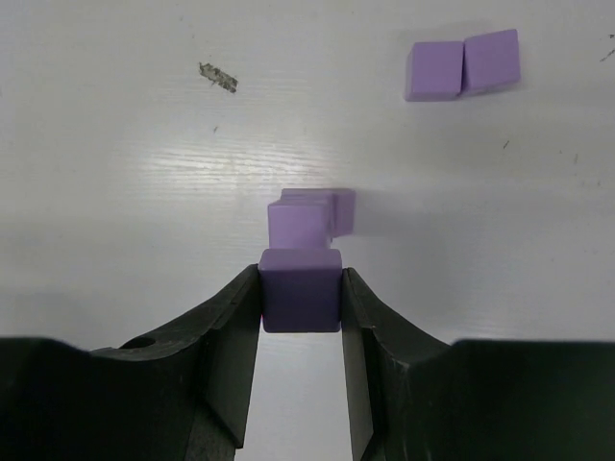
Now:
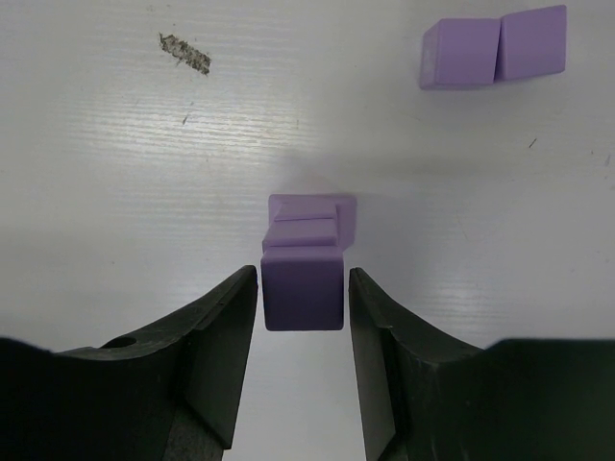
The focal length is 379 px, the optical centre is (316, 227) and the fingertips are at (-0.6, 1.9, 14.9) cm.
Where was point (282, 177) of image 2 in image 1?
[293, 174]
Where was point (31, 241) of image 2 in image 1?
[90, 228]
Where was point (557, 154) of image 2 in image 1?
[529, 154]
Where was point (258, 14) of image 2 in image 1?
[275, 46]
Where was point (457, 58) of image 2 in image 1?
[429, 73]
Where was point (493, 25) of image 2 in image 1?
[457, 46]
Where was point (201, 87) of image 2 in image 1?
[229, 103]
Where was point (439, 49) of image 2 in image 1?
[414, 68]
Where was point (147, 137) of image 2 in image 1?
[184, 143]
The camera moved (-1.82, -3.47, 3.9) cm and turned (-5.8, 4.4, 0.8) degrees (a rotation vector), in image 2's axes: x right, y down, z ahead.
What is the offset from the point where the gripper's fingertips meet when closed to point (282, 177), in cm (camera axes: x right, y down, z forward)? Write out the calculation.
Same point in image 1: (293, 174)
Lens distortion: small
Without the rotation = (293, 174) rotated by (5.8, -4.4, -0.8) degrees = (262, 134)
Disparity in y = 134 - 177 = -43 px
Pixels from centre = 134 - 227 = -93 px
Depth = (focal length * move down - pixels from centre * move ahead) / disparity = (379 * (-3.47) - (-93) * 3.9) / (-43) = (-1315.13 - (-362.7)) / (-43) = -952.43 / (-43) = 22.1 cm
Right of the camera = (x - centre x) * depth / focal length = (282 - 316) * 22.1 / 379 = -2.0 cm
Down from the camera = (y - centre y) * depth / focal length = (177 - 227) * 22.1 / 379 = -2.9 cm
Offset = (right, down, depth) - fingertips = (-2.0, -2.9, 22.1) - (-0.6, 1.9, 14.9) = (-1.4, -4.8, 7.2) cm
Would the fingertips close on that exact spot? no
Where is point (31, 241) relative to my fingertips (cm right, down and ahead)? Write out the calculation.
Same point in image 1: (90, 228)
Lens distortion: small
Without the rotation = (90, 228) rotated by (5.8, -4.4, -0.8) degrees = (47, 192)
Disparity in y = 192 - 241 = -49 px
Pixels from centre = 192 - 227 = -35 px
Depth = (focal length * move down - pixels from centre * move ahead) / disparity = (379 * (-3.47) - (-35) * 3.9) / (-49) = (-1315.13 - (-136.5)) / (-49) = -1178.63 / (-49) = 24.1 cm
Right of the camera ~ -18.4 cm
Down from the camera ~ 0.9 cm
Offset = (right, down, depth) - fingertips = (-18.4, 0.9, 24.1) - (-0.6, 1.9, 14.9) = (-17.8, -1.0, 9.2) cm
Would the fingertips close on that exact spot? no
